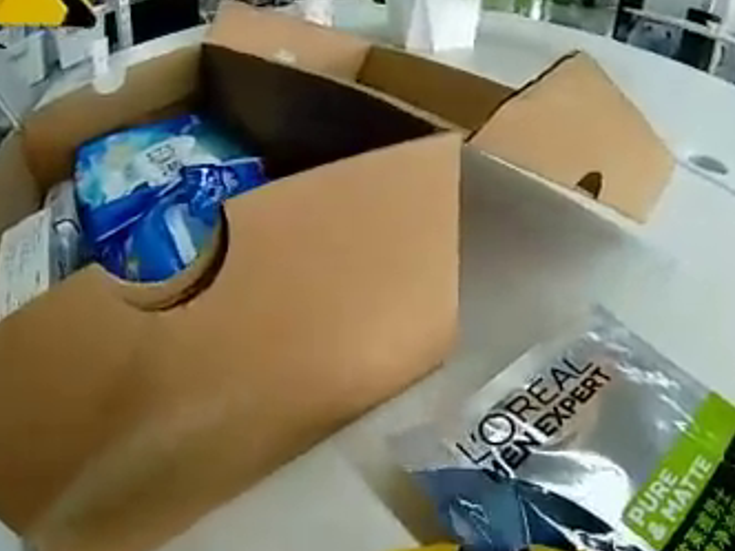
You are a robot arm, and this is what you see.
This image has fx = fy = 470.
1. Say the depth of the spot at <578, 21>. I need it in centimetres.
461.7
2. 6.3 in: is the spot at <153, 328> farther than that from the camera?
No.
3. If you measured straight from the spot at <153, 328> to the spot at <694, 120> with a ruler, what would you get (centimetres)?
55.8
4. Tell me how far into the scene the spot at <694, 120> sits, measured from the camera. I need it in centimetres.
42.0
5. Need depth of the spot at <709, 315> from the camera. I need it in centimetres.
17.9
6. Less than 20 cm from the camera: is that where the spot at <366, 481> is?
Yes.
